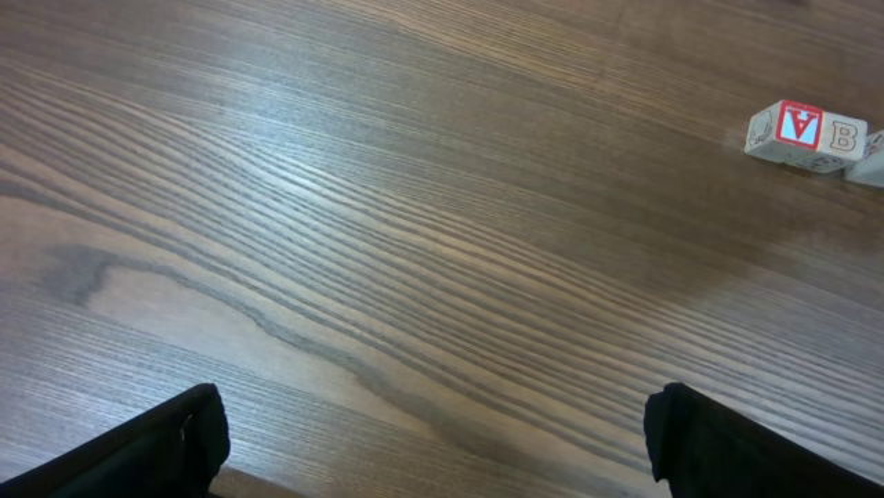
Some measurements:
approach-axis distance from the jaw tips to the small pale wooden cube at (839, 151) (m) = 0.228
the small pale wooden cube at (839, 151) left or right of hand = right
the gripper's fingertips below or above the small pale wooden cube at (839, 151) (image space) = below
